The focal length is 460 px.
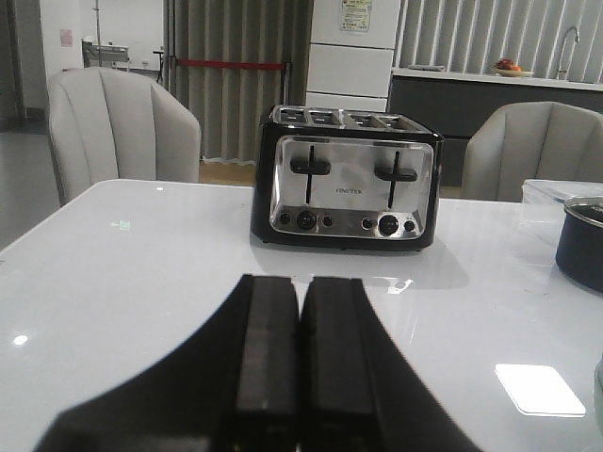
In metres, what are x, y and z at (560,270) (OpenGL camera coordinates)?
(0.365, -0.093, -0.659)

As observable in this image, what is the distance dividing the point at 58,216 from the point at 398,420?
75.3 cm

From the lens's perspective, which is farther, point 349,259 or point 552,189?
point 552,189

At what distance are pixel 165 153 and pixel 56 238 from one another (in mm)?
1044

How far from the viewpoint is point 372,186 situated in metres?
0.64

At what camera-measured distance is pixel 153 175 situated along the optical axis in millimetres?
1660

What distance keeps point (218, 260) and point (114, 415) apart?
0.56 meters

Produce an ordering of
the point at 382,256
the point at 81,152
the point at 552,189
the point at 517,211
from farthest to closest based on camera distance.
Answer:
the point at 81,152, the point at 517,211, the point at 552,189, the point at 382,256

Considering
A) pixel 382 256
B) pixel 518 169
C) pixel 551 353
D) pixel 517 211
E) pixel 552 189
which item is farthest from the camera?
pixel 518 169

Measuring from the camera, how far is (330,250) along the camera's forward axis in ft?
2.18

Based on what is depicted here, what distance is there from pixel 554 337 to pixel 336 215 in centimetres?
29.4

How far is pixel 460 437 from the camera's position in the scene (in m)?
0.07

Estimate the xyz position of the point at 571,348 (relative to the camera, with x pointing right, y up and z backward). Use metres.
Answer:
(0.274, -0.147, -0.475)

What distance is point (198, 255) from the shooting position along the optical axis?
61.6 centimetres

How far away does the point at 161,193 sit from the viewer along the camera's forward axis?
33.62 inches

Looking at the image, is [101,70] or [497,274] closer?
[497,274]

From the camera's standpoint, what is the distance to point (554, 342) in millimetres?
484

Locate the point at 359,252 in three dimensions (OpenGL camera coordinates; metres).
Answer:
(0.082, -0.069, -0.666)

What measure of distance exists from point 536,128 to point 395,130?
52.06 inches

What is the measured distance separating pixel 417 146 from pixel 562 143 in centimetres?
131.4

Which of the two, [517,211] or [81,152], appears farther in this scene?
[81,152]

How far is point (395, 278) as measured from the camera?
0.60 meters

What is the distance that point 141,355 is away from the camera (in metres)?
0.41
